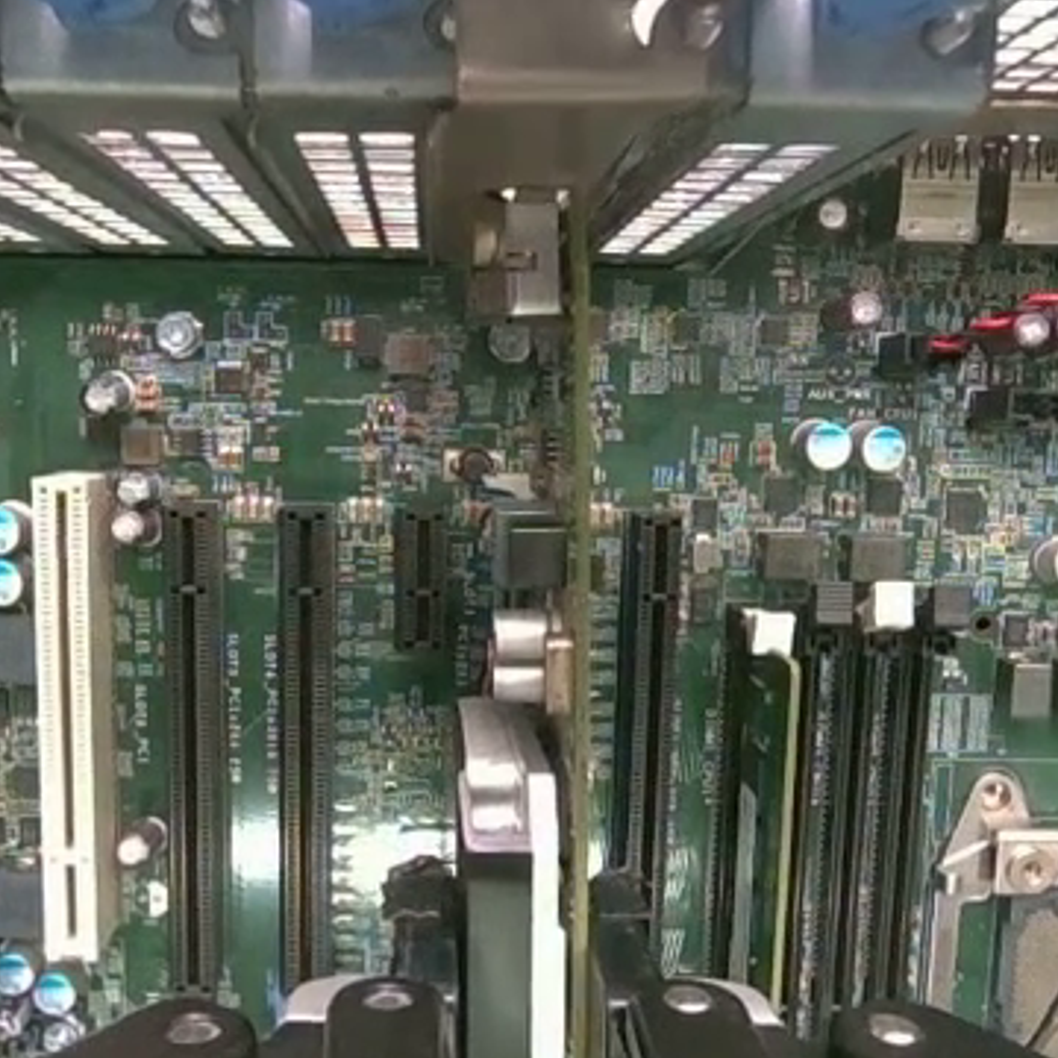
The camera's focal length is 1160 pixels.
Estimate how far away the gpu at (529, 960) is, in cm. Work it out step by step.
Real size ≈ 1.1 cm
Edge pixels: (467, 962), (567, 959)
Apparent size = sqrt((567 - 467)^2 + (962 - 959)^2) = 100 px
Depth = focal length * real size / apparent size = 1160 * 1.1 / 100 = 12.8 cm
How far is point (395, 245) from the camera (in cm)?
18.4
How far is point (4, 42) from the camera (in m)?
0.093
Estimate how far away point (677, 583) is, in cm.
20.6
